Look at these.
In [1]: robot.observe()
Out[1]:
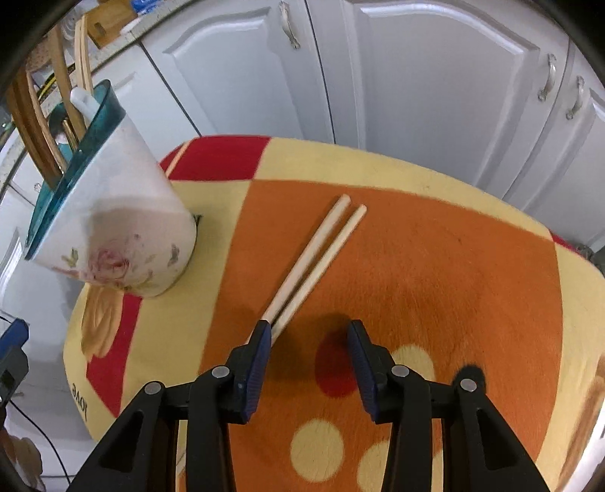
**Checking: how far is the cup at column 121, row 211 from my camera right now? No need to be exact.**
Approximately 10 cm.

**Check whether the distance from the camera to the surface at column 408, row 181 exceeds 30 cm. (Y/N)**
N.

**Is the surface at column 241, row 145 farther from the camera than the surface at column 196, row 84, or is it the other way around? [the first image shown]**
The surface at column 196, row 84.

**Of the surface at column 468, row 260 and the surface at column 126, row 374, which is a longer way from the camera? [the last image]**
The surface at column 126, row 374.

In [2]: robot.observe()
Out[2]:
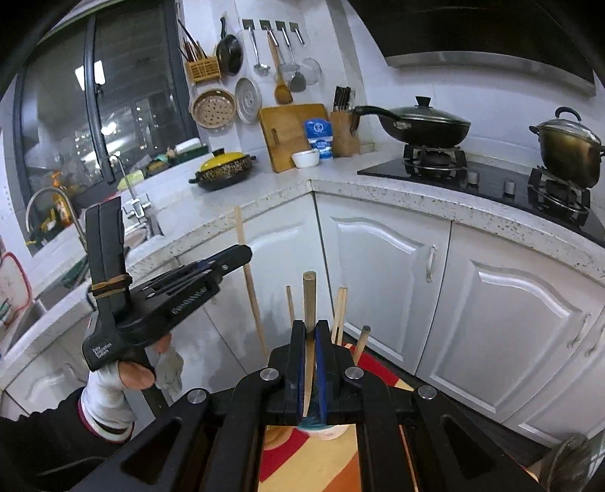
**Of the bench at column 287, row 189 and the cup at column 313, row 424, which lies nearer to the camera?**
The cup.

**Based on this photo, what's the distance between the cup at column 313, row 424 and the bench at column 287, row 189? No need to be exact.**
Approximately 59 cm.

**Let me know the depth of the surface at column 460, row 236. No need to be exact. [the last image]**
Approximately 42 cm.

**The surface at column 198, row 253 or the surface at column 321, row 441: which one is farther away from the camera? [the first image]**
The surface at column 198, row 253.

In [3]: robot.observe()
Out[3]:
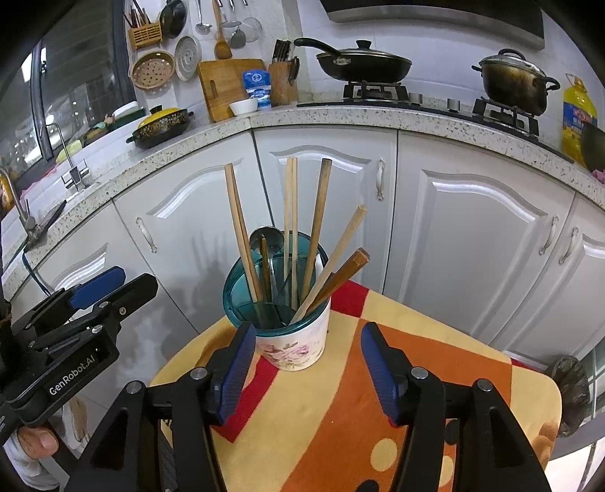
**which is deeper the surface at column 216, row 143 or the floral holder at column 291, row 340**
The surface at column 216, row 143.

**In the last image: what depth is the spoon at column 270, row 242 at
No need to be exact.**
Approximately 27 cm.

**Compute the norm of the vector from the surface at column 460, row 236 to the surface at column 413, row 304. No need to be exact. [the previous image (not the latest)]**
Approximately 28 cm.

